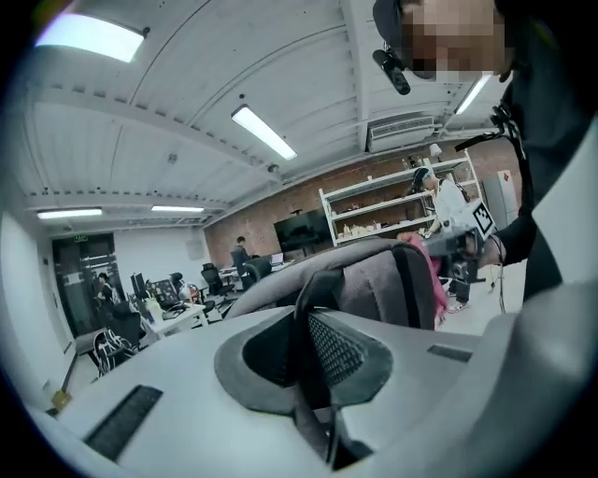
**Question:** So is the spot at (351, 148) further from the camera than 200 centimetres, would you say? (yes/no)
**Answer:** yes

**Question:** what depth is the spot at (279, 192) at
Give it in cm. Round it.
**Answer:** 361 centimetres

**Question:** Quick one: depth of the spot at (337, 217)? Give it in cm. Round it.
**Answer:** 250 centimetres

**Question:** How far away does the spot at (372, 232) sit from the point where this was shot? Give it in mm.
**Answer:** 2324 millimetres

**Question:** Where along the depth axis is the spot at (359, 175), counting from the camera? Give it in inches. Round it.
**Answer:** 112 inches

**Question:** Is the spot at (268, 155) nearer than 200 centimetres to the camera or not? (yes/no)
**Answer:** no

